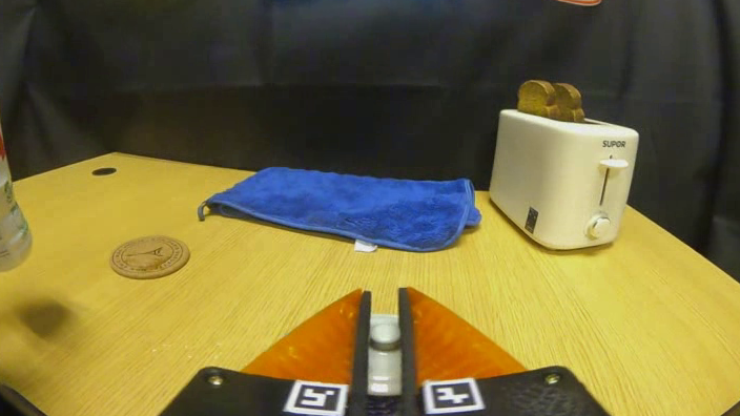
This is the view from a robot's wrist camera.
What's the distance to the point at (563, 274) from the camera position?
around 31.9 centimeters
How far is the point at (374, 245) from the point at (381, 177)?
around 26.1 centimeters
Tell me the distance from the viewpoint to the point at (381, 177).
around 63.2 centimeters
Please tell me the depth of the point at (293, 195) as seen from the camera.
around 47.4 centimeters
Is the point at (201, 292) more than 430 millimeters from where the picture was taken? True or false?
false
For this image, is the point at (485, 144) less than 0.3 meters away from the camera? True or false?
false
